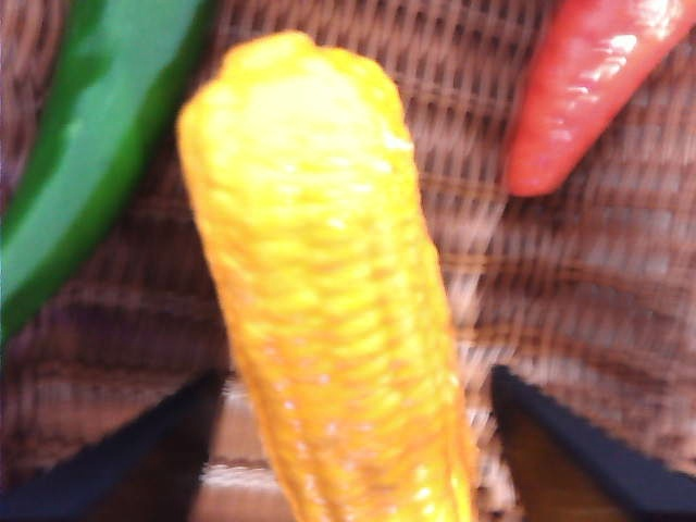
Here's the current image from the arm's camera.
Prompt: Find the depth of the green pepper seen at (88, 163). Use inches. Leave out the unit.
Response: 4.1

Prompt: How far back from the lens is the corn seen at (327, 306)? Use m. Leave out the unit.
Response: 0.098

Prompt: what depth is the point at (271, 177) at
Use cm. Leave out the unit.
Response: 9.1

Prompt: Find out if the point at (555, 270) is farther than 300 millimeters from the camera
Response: no

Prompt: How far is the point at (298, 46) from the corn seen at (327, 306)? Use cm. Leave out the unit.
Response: 5.4

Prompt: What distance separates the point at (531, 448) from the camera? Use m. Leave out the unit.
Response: 0.097

